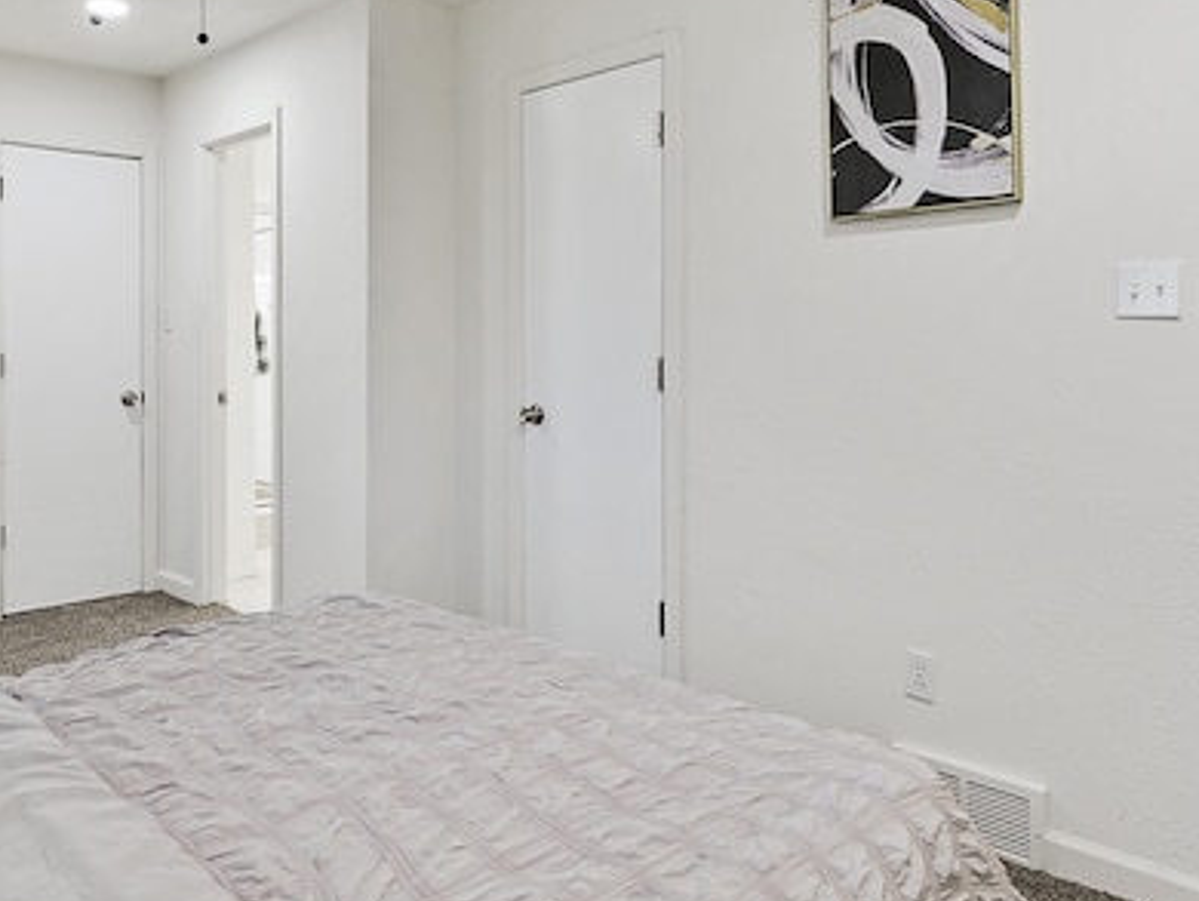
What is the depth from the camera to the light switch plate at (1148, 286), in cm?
221.3
